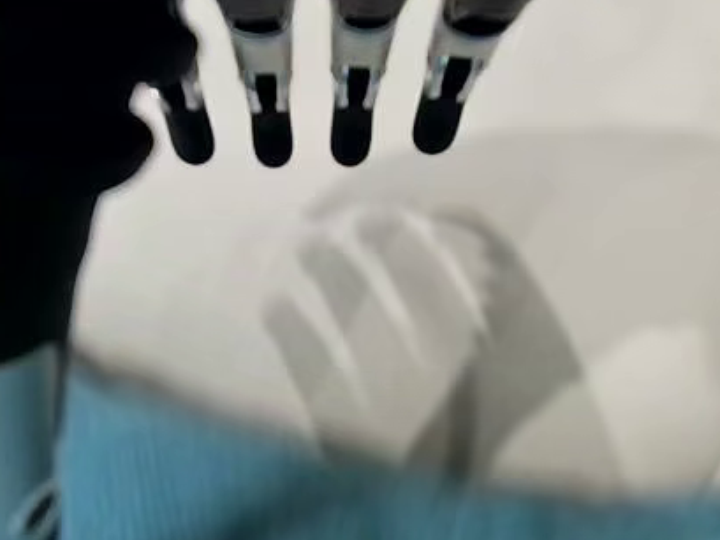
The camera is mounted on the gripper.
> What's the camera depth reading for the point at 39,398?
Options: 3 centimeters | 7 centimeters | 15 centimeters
7 centimeters
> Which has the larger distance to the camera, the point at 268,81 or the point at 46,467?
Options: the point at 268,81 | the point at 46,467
the point at 268,81
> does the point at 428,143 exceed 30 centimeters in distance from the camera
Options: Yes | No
No
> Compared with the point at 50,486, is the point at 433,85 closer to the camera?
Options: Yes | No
No
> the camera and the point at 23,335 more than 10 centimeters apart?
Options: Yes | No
No
